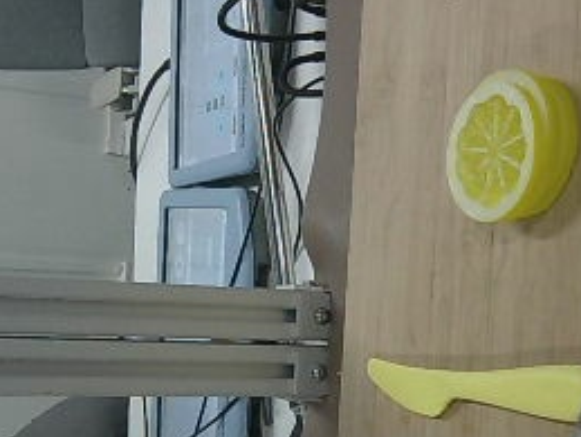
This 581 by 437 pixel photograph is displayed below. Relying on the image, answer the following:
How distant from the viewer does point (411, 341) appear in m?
0.512

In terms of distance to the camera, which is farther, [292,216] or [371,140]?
[292,216]

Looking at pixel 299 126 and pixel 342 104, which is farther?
pixel 299 126

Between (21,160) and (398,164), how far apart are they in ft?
6.758

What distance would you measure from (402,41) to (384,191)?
0.076 meters

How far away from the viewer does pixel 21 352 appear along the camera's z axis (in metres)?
0.531

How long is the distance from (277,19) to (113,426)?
0.682 meters

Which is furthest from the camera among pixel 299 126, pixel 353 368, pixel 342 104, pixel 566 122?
pixel 299 126

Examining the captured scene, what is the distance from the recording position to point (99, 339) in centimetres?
55.4

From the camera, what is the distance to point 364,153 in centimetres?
56.8

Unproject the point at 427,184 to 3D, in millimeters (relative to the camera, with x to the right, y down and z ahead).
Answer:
(66, -16, 511)

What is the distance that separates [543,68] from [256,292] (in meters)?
0.225

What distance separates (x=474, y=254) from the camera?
0.471 m

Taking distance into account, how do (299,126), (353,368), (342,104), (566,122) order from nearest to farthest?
(566,122)
(353,368)
(342,104)
(299,126)

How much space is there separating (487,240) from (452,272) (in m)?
0.030

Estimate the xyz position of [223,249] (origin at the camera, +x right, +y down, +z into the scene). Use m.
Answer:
(-0.062, 0.029, 0.969)

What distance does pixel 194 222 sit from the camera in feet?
3.395

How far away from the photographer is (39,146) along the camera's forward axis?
249.5cm

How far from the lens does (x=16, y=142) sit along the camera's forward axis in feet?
8.117

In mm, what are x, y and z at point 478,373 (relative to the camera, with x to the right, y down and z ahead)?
(82, 67, 451)

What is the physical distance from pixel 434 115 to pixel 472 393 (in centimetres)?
13.9

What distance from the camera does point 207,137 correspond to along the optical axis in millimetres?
1030
